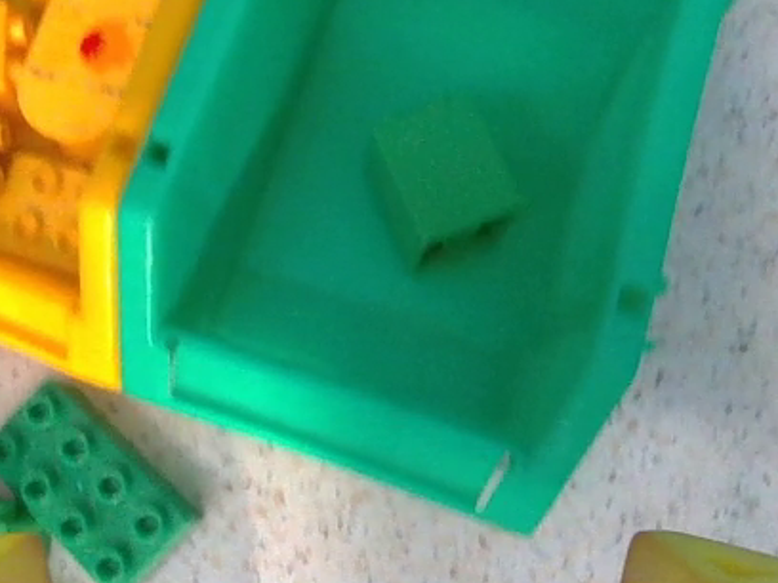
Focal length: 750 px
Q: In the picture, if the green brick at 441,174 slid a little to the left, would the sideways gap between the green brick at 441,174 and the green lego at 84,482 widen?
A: no
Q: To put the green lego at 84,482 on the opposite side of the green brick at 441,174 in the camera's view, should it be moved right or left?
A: right
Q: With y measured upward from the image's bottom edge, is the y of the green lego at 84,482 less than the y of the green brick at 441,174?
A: yes
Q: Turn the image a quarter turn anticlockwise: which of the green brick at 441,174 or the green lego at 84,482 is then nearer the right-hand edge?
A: the green lego
